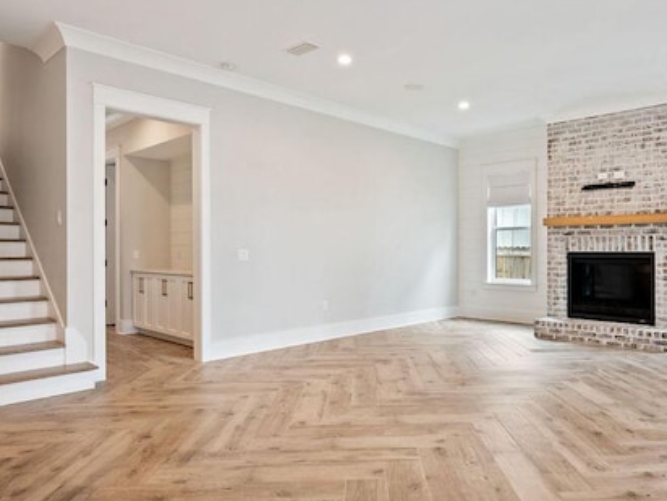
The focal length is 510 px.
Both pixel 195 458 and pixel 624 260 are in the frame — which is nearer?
pixel 195 458

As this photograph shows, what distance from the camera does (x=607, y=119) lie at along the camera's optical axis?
613 centimetres

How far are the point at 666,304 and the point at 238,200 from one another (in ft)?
16.4

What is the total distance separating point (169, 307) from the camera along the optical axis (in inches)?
255

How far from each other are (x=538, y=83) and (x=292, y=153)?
2.87 metres

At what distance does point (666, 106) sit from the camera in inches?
221

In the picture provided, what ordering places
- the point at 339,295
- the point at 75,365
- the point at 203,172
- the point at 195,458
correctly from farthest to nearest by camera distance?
the point at 339,295
the point at 203,172
the point at 75,365
the point at 195,458

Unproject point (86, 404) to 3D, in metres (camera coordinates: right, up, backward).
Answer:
(-1.78, -1.13, -3.95)

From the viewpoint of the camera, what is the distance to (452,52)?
4687mm

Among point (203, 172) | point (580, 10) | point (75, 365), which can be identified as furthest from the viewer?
point (203, 172)

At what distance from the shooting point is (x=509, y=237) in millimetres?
7719

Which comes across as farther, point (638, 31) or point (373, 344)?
point (373, 344)

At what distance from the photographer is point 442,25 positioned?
4.11 metres

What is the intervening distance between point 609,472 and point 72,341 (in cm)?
415

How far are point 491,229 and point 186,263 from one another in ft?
15.1

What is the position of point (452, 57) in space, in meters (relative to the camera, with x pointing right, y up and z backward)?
(1.14, 1.83, -4.81)

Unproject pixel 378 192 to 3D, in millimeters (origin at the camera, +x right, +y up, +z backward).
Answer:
(636, 800, -7038)

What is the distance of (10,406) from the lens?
3979mm

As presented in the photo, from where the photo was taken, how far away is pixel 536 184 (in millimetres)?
7274

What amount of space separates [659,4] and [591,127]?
9.41 feet

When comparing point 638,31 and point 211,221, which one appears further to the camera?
point 211,221

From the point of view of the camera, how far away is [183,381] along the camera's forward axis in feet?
14.9

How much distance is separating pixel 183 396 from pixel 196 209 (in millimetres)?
2006
